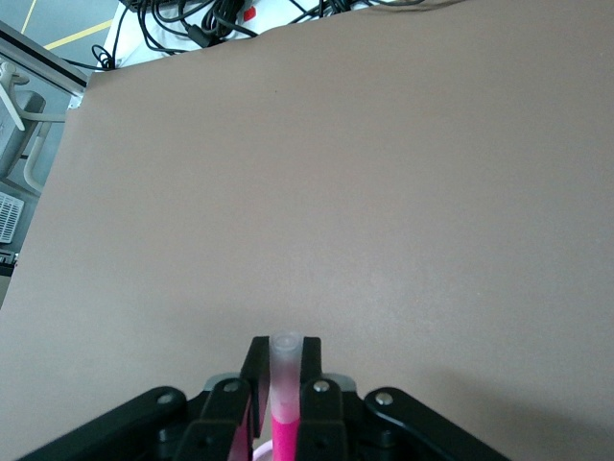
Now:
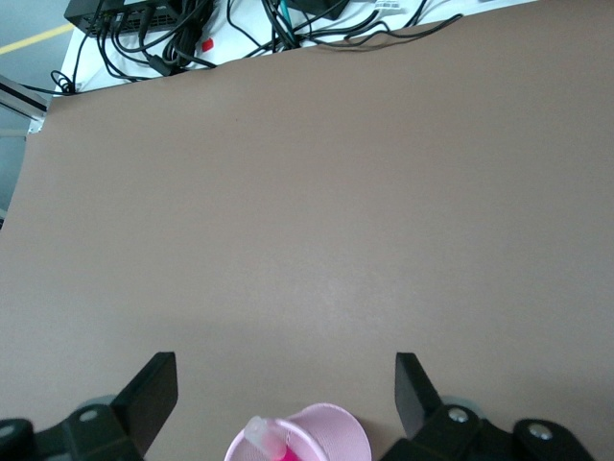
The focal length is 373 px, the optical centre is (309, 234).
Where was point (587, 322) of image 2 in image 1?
out of view
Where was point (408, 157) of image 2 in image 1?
[476, 132]
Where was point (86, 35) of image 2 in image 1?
[127, 7]
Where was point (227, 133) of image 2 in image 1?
[265, 107]
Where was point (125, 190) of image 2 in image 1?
[156, 167]
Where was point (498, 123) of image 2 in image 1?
[599, 88]
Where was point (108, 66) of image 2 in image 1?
[147, 39]
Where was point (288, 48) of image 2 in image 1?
[337, 12]
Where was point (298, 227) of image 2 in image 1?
[339, 210]
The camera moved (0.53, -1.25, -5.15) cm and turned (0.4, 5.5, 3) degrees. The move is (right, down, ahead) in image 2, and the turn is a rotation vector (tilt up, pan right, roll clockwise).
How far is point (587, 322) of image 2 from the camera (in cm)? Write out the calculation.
Match in image 1: out of view, so can't triangulate
Depth ~ 28.1 cm
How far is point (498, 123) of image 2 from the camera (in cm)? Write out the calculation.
Match in image 1: (599, 88)
Lens distortion: small
With the camera's turn undone = (599, 88) rotated by (-0.4, -5.5, -3) degrees = (538, 87)
Shift in x = 538 - 498 = 40 px
Pixels from centre = 538 - 309 = 229 px
Depth = (focal length * move right - pixels from centre * move ahead) / shift = (373 * 0.53 - 229 * (-5.15)) / 40 = (197.69 - (-1179.35)) / 40 = 1377.04 / 40 = 34.4 cm
